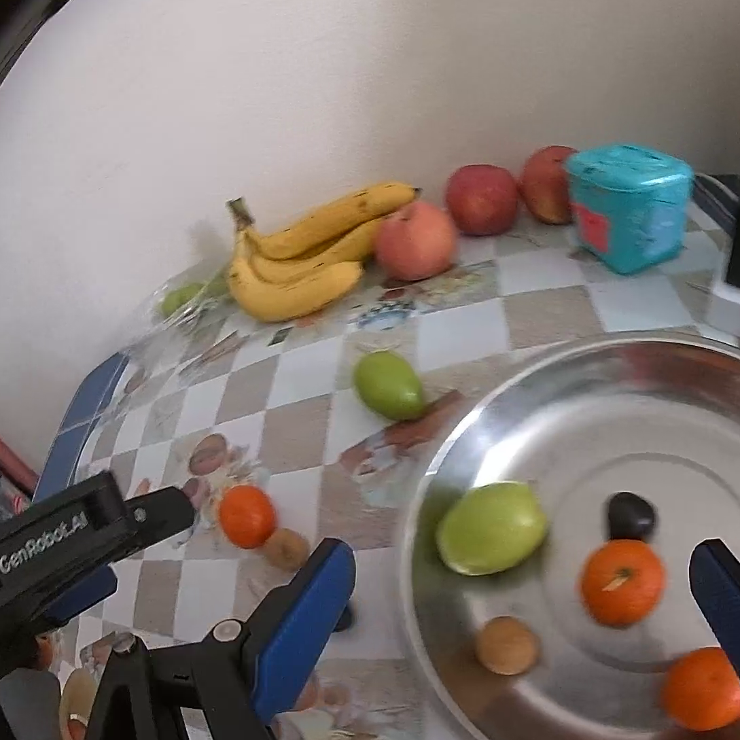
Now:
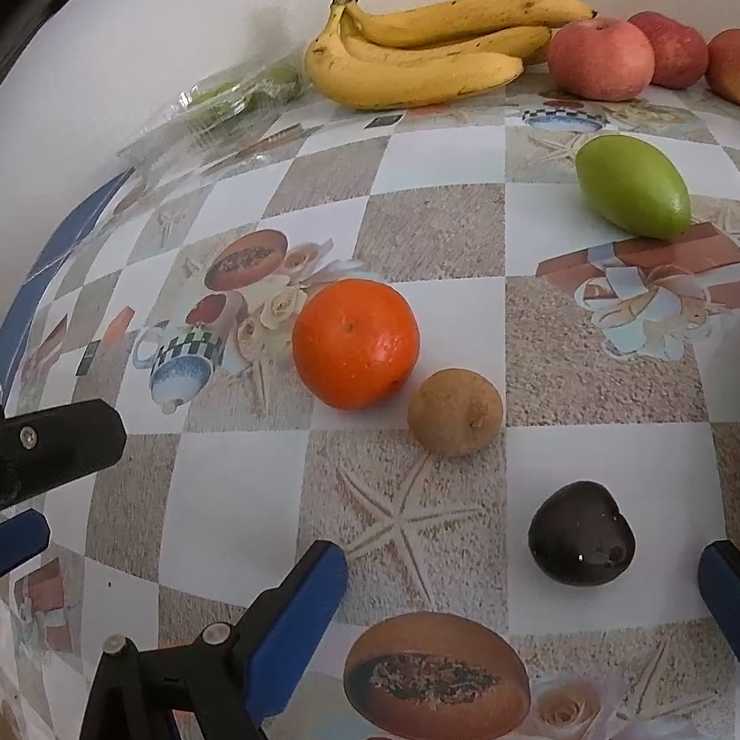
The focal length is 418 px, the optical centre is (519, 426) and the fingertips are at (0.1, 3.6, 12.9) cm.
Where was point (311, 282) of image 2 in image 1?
[238, 474]
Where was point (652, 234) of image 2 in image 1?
[405, 418]
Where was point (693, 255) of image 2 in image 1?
[436, 422]
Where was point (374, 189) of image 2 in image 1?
[268, 405]
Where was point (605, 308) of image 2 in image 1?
[368, 479]
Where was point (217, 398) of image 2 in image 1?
[198, 541]
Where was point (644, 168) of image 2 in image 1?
[382, 380]
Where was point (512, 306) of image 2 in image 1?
[323, 485]
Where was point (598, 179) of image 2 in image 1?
[365, 389]
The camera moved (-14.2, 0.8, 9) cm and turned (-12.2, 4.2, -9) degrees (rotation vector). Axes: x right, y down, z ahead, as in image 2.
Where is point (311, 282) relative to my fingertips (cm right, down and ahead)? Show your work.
Match in image 1: (238, 474)
Lens distortion: too large to triangulate
Estimated depth ≈ 15.6 cm
Right of the camera ≈ -8.9 cm
Down from the camera ≈ -6.2 cm
Offset = (right, down, depth) - fingertips = (-8.9, -6.2, 15.6) - (0.1, 3.6, 12.9) = (-9.0, -9.8, 2.7) cm
Between the fingers? no
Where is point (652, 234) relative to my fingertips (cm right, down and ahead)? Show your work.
Match in image 1: (405, 418)
Lens distortion: too large to triangulate
Estimated depth ≈ 15.2 cm
Right of the camera ≈ 5.5 cm
Down from the camera ≈ -7.8 cm
Offset = (right, down, depth) - fingertips = (5.5, -7.8, 15.2) - (0.1, 3.6, 12.9) = (5.4, -11.4, 2.3) cm
Between the fingers? no
